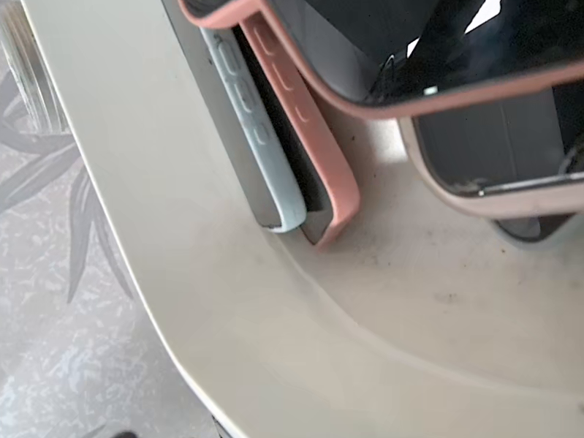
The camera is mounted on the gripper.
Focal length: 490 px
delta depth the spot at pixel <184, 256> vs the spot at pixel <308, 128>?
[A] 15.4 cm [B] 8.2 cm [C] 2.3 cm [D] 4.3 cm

[B]

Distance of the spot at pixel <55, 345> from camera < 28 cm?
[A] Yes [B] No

[B]

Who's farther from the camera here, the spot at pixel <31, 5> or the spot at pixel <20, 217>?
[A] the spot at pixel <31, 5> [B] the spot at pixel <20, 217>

[B]

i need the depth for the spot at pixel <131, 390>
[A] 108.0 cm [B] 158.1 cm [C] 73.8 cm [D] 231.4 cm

[C]

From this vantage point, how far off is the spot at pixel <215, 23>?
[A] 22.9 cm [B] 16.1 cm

[B]

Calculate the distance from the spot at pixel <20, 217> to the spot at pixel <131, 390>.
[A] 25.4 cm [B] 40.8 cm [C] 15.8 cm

[A]

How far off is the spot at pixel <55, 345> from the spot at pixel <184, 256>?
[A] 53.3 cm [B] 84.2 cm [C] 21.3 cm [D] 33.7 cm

[A]

